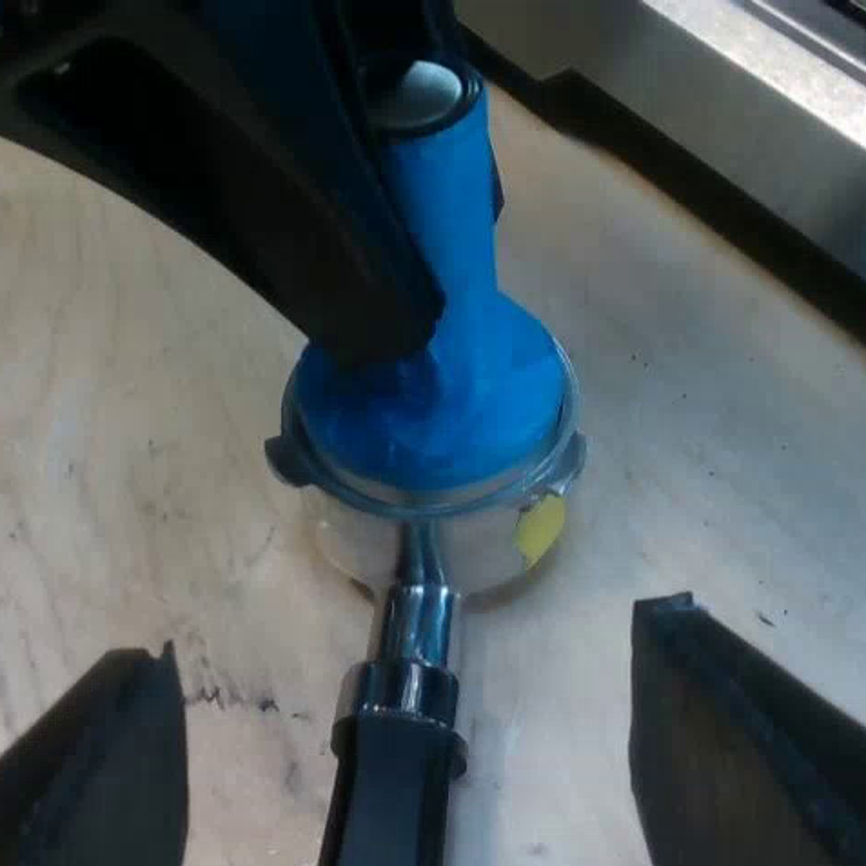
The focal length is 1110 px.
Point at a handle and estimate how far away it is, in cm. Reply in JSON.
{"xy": [400, 763], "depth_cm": 19.6}
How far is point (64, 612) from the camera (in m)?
0.243
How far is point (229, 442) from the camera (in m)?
0.266
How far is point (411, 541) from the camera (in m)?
0.212
